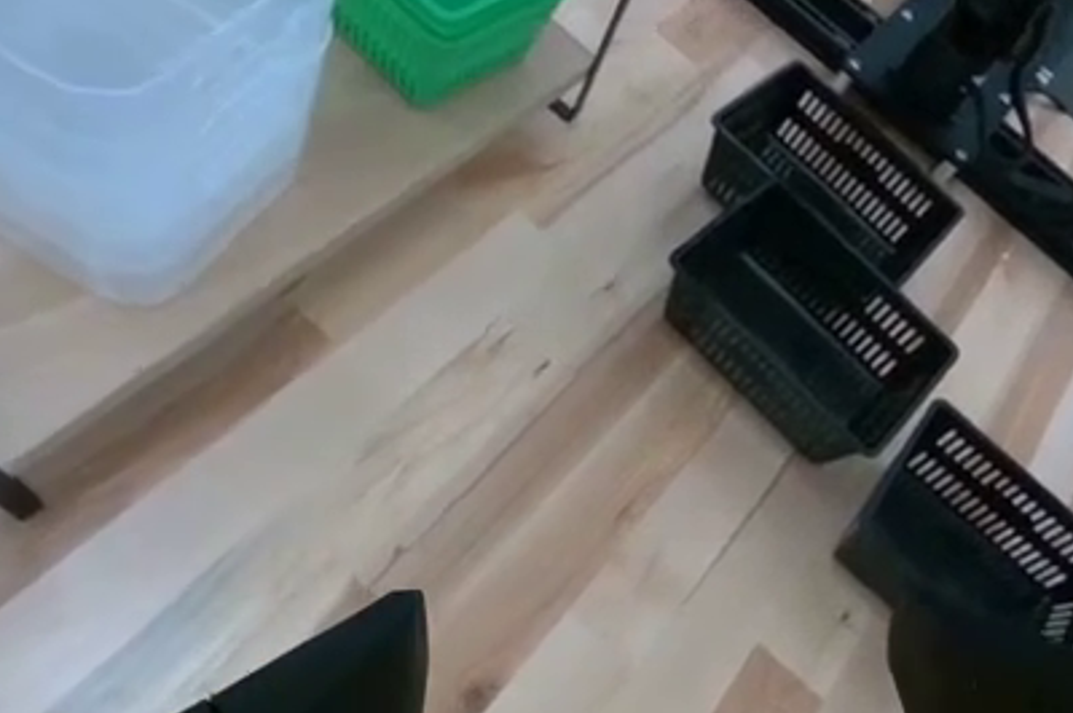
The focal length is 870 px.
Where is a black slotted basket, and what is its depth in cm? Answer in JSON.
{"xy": [795, 138], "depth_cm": 61.0}
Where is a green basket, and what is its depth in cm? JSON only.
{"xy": [438, 36], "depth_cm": 41.5}
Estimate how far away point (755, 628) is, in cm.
45.9
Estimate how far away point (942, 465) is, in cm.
52.2
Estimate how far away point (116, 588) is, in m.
0.360
